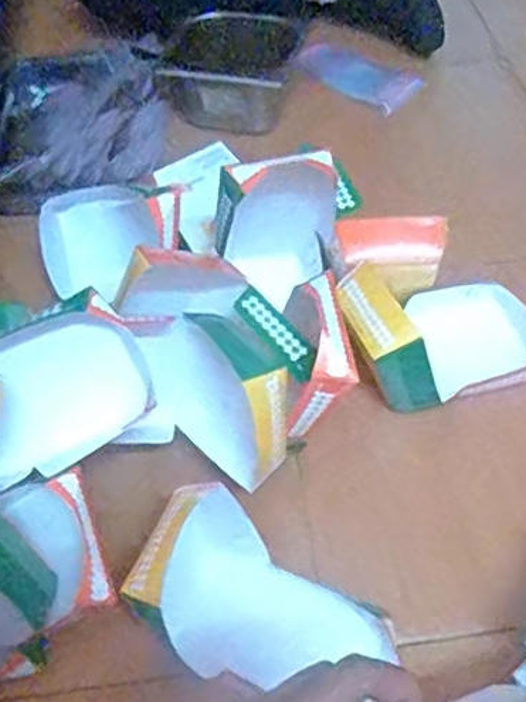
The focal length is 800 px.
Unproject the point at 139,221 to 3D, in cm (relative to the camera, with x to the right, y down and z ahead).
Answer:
(-14.5, -15.2, 93.4)

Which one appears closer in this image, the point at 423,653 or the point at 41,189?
the point at 423,653

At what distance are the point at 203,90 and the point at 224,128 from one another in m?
0.062

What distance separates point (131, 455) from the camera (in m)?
0.737

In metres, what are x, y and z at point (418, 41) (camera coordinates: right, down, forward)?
(0.232, -0.460, 1.194)

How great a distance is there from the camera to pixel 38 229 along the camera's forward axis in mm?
890

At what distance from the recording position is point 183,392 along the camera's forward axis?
0.703 meters

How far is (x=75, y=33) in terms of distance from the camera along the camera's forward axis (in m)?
1.216

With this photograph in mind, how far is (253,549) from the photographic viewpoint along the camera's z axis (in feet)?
2.159

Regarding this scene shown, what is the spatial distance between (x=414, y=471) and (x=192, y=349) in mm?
239

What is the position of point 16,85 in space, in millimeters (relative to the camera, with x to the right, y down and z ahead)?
(-343, -369, 1100)

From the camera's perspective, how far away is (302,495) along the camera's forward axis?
742 millimetres

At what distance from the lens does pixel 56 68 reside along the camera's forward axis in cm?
116.3

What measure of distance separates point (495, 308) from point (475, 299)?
0.072 ft

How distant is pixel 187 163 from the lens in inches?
35.02

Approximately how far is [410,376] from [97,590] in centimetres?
34.0

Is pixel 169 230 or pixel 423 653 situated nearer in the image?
pixel 423 653

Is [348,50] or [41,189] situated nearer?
[41,189]

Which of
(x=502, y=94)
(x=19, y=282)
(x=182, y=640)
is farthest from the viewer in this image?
(x=502, y=94)

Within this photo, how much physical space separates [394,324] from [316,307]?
0.108 m

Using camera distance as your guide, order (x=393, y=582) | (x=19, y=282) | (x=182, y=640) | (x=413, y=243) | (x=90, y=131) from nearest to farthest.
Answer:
(x=182, y=640) < (x=393, y=582) < (x=413, y=243) < (x=19, y=282) < (x=90, y=131)

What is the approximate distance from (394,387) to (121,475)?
0.267 m

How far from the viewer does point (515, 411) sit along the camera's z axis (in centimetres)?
76.8
